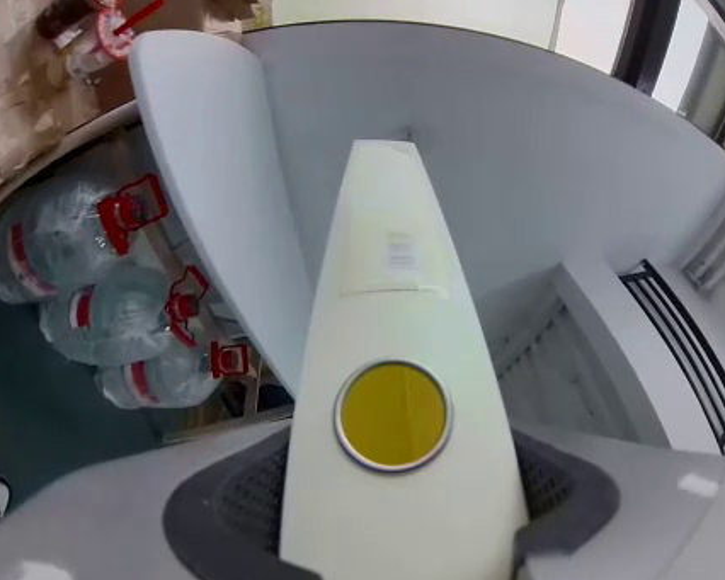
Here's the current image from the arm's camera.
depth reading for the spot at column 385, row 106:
73.8 cm
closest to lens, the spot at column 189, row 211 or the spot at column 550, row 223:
the spot at column 189, row 211
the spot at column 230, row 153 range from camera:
42.6 cm
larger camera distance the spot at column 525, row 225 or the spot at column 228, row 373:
the spot at column 525, row 225
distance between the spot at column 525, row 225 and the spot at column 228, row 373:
149.1 cm
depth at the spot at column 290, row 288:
76.1 cm
